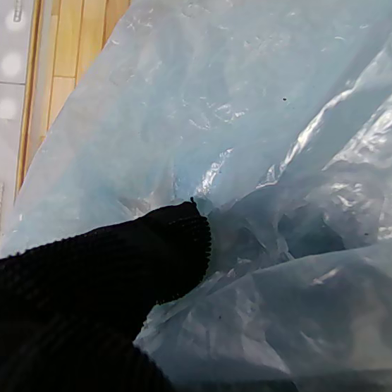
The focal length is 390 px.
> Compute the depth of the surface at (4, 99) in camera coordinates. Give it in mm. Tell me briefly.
The camera sees the surface at (4, 99) at a depth of 432mm.
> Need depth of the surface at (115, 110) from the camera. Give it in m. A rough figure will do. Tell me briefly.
Measured from the camera, the surface at (115, 110) is 0.15m away.
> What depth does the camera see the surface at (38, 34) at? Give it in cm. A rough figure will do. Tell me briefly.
The z-distance from the camera to the surface at (38, 34) is 44cm.
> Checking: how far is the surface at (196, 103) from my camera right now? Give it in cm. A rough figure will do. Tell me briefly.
From where the picture was taken, the surface at (196, 103) is about 15cm away.
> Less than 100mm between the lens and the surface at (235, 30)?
no
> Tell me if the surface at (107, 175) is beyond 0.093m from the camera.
yes
